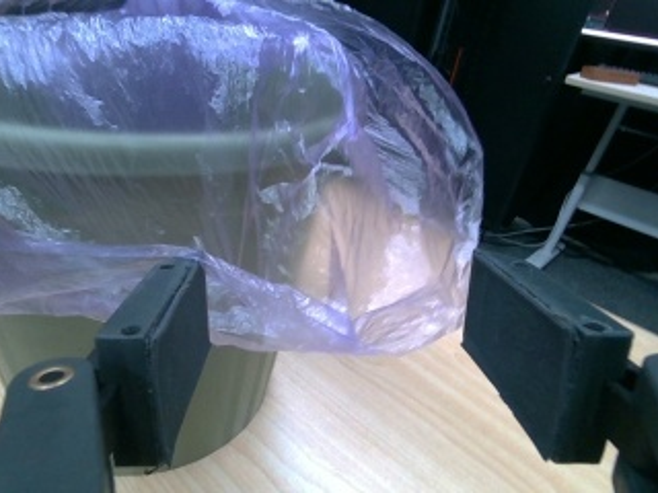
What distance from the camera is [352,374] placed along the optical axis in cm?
33.0

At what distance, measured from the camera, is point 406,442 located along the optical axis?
0.289 m

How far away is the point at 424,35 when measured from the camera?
196.0 centimetres

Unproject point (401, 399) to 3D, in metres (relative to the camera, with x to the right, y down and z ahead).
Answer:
(0.051, 0.108, 0.319)

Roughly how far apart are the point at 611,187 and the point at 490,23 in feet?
2.574

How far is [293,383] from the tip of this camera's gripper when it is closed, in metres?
0.221

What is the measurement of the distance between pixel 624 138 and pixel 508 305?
2001mm

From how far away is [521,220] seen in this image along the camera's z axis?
2.031 meters

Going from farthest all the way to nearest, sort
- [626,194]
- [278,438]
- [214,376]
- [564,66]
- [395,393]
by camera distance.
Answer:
[626,194] → [564,66] → [395,393] → [278,438] → [214,376]

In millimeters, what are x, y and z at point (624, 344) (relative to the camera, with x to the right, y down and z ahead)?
(43, 14, 69)

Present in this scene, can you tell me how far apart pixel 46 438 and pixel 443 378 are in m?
0.326

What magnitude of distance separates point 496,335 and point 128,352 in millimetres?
69

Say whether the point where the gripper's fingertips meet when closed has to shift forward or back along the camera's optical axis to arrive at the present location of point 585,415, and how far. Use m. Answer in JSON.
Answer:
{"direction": "back", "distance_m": 0.040}

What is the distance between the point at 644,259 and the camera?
75.15 inches

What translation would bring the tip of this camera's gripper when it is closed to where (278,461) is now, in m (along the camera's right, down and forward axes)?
(-0.031, 0.120, 0.149)

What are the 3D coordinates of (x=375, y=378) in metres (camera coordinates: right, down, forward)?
(0.033, 0.097, 0.331)

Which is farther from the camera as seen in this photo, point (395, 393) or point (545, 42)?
point (545, 42)

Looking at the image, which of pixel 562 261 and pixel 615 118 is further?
pixel 562 261

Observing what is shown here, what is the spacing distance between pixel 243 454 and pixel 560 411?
0.747 feet

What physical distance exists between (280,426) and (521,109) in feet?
5.487

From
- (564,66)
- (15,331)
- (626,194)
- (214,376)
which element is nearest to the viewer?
(15,331)

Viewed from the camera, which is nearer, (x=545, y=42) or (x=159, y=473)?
(x=159, y=473)

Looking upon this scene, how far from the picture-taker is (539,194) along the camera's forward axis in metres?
1.938

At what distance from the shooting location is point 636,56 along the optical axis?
5.062 feet

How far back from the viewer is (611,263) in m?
1.973

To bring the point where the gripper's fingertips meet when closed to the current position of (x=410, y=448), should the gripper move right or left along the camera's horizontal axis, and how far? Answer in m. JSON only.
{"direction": "right", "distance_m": 0.050}

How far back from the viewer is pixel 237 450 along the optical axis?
26.1 cm
